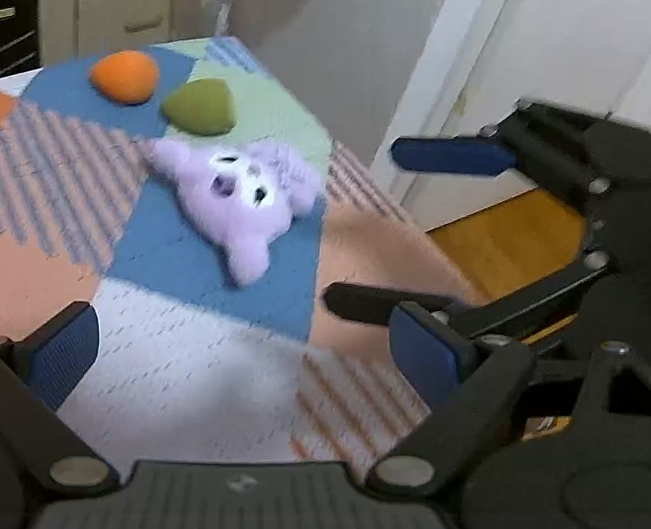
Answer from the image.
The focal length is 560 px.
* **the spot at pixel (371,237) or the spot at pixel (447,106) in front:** The spot at pixel (371,237).
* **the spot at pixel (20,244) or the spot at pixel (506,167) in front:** The spot at pixel (506,167).
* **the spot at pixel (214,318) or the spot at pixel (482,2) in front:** The spot at pixel (214,318).
